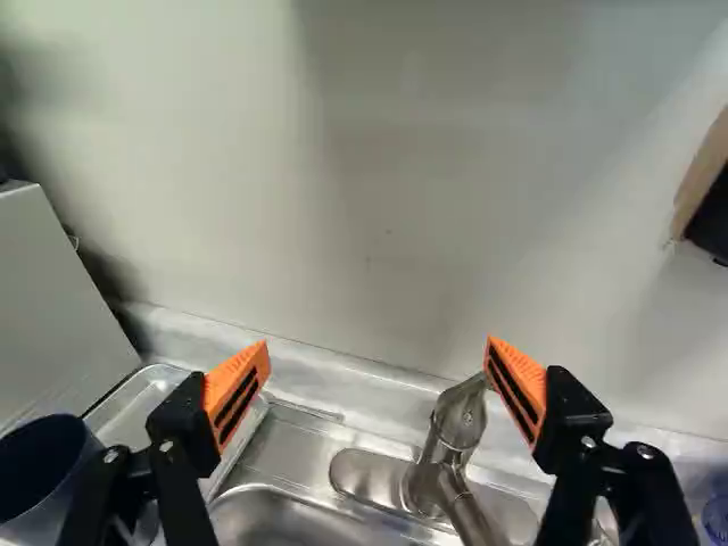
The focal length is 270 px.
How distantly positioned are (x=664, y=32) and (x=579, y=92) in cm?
5.6

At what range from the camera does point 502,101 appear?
20.4 centimetres

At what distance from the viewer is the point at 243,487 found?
1.124 ft

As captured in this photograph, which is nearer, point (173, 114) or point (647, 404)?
point (173, 114)

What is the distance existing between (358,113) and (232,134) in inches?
5.25

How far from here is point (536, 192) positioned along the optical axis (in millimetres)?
231

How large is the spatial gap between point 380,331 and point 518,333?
0.165m

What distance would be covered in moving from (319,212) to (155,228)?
0.247 meters

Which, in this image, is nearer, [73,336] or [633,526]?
[633,526]

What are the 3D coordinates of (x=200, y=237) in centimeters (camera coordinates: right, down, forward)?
(-22.6, -6.1, 35.3)

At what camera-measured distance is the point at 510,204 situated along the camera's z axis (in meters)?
0.241

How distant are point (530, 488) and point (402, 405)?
0.197 m

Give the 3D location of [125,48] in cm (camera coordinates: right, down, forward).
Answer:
(-23.9, -22.7, 24.9)

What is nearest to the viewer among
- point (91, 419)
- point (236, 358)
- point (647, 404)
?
point (236, 358)

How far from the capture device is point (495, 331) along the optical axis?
31.7 cm

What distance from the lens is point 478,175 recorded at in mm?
235

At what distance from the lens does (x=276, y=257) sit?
0.340 m

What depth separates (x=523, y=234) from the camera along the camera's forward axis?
0.252m

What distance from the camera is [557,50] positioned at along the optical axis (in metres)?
0.181

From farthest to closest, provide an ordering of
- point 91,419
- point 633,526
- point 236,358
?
point 91,419 → point 236,358 → point 633,526

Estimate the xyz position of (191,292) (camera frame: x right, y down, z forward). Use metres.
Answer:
(-0.282, 0.013, 0.419)

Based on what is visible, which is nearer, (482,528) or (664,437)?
(482,528)

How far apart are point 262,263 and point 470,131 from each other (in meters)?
0.275
